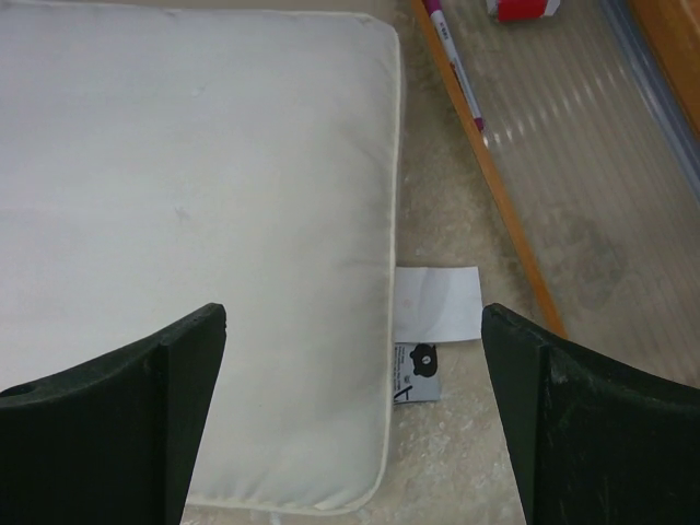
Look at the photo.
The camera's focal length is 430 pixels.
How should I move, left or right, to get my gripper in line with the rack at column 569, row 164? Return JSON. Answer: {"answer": "right"}
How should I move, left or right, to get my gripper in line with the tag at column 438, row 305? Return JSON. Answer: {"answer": "right"}
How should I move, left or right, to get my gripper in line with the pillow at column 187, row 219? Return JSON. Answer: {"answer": "left"}
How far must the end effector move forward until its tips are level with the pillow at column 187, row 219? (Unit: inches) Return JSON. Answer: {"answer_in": 2.9}
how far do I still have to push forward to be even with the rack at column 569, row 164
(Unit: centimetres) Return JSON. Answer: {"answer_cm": 18.2}
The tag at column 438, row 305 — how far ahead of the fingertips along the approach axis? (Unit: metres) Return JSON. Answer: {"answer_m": 0.082}
